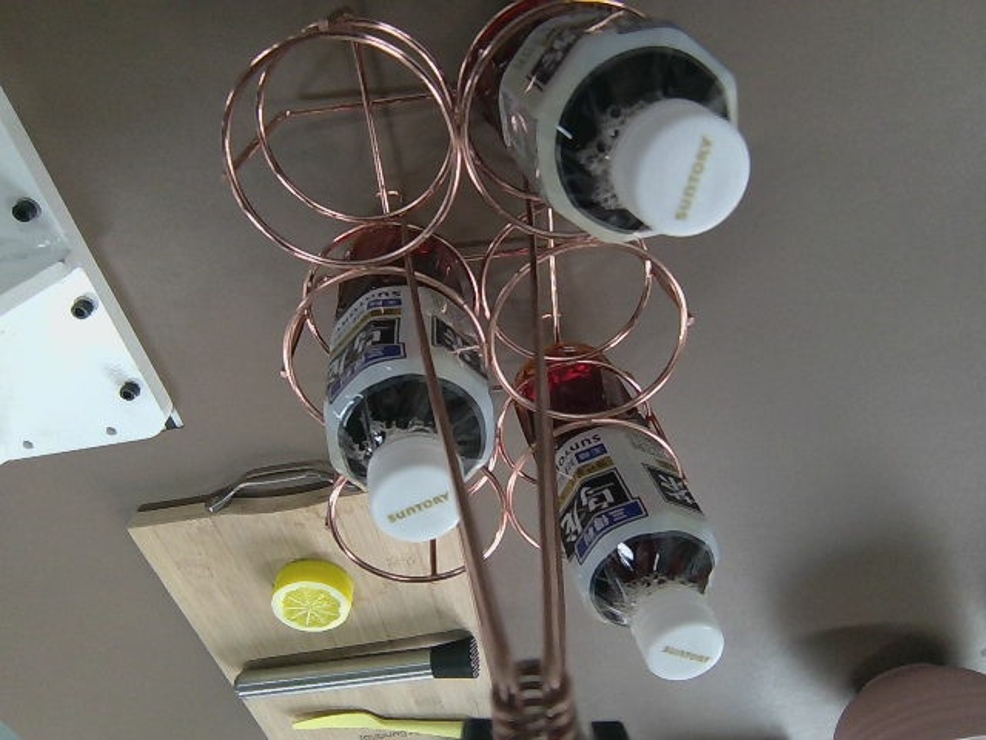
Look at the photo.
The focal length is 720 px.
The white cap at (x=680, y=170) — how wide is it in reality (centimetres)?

approx. 3.9 cm

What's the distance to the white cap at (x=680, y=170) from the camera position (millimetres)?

approx. 203 mm

